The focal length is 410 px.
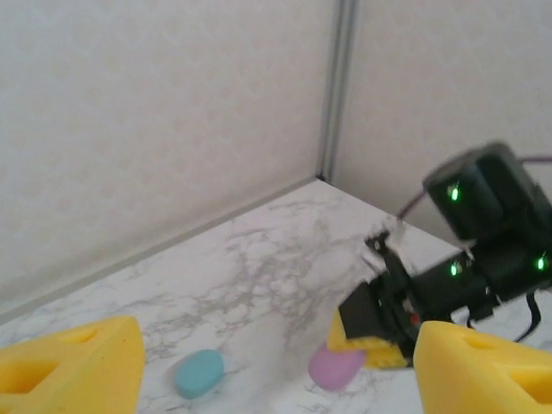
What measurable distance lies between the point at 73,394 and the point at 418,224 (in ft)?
2.764

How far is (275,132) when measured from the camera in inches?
31.91

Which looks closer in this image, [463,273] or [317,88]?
[463,273]

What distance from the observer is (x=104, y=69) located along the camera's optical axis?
20.35 inches

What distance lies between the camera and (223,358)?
0.502 metres

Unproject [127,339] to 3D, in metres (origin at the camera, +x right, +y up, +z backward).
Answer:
(-0.031, -0.027, -0.083)

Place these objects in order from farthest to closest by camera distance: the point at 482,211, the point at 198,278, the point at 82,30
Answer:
the point at 198,278 > the point at 82,30 > the point at 482,211

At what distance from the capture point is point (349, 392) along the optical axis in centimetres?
47.0

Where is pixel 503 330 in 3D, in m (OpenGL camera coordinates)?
(0.319, -0.174, -0.564)

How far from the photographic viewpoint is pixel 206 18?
0.592 meters

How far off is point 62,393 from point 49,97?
0.513m

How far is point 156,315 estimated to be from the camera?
0.554 metres

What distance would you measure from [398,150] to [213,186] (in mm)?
380

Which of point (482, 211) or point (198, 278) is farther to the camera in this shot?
point (198, 278)

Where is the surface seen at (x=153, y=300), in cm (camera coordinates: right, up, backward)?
(-17.5, -13.3, -57.7)

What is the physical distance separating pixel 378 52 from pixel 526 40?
0.836 ft

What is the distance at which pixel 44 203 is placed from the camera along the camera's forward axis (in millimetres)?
535

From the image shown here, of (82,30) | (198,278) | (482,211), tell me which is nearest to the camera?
(482,211)

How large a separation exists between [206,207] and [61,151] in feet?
0.953

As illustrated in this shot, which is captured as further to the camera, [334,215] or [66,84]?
[334,215]

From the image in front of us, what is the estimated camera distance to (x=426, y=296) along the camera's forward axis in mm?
344

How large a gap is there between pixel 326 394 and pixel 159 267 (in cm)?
32.0

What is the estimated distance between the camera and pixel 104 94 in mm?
530
